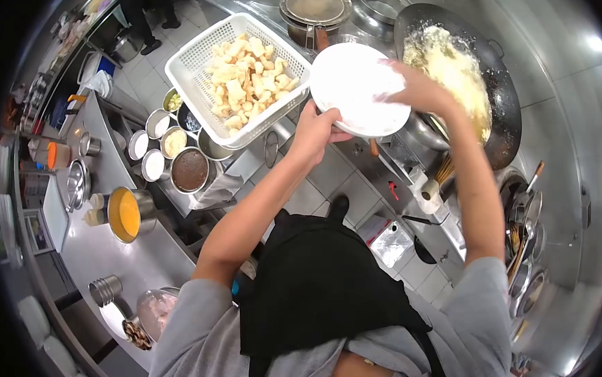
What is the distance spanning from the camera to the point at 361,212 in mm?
1546

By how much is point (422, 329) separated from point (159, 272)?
88.3 centimetres

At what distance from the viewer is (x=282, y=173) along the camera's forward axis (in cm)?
33.1

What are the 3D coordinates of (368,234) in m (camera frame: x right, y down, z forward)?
(0.448, 0.309, 1.334)

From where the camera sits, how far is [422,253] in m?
1.335

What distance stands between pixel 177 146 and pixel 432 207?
3.524 feet

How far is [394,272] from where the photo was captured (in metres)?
1.546

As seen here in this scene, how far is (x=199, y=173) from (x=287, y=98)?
1.251 feet

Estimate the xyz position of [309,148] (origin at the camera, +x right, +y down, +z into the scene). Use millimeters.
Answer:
(12, -63, 328)

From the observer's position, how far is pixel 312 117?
0.346m

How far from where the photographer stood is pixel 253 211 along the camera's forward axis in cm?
33.3

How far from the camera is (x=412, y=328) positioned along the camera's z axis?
183mm

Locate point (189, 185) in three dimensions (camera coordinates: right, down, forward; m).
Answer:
(-0.382, -0.011, 0.651)

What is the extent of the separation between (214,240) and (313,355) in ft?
0.807

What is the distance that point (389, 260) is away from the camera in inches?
47.82

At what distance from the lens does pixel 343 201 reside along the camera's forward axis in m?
1.561
